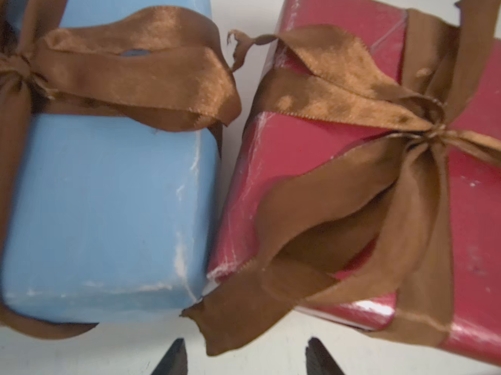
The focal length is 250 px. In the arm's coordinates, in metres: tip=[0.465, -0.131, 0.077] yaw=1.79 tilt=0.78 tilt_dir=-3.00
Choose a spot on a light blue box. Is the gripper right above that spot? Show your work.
Light blue box: at (100, 195)
Where the gripper would land: (227, 339)
Gap right in the image: about -0.047 m
Gap up in the image: about 0.048 m
Image right, in the arm's axes = (cos(yaw), sin(yaw)) = (cos(1.79), sin(1.79)) = (-0.217, 0.976)
Image up, in the arm's axes = (-sin(yaw), cos(yaw)) = (-0.976, -0.217)
Move = gap right * image right + gap up * image up = -0.047 * (-0.217, 0.976) + 0.048 * (-0.976, -0.217) = (-0.037, -0.056) m
Target = tip + move = (0.465, -0.131) + (-0.037, -0.056) = (0.428, -0.187) m
Distance to move = sqrt((-0.037)^2 + (-0.056)^2) = 0.067 m
Lined up (within 0.02 m)? 0.067 >= 0.02, so no
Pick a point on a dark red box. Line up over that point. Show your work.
Dark red box: at (496, 233)
Where the gripper would land: (227, 339)
Gap right in the image: about 0.101 m
Gap up in the image: about 0.035 m
Image right, in the arm's axes = (cos(yaw), sin(yaw)) = (cos(1.79), sin(1.79)) = (-0.217, 0.976)
Image up, in the arm's axes = (-sin(yaw), cos(yaw)) = (-0.976, -0.217)
Move = gap right * image right + gap up * image up = 0.101 * (-0.217, 0.976) + 0.035 * (-0.976, -0.217) = (-0.056, 0.091) m
Target = tip + move = (0.465, -0.131) + (-0.056, 0.091) = (0.409, -0.040) m
Distance to move = sqrt((-0.056)^2 + 0.091^2) = 0.107 m
Already lined up (within 0.02 m)? 0.107 >= 0.02, so no
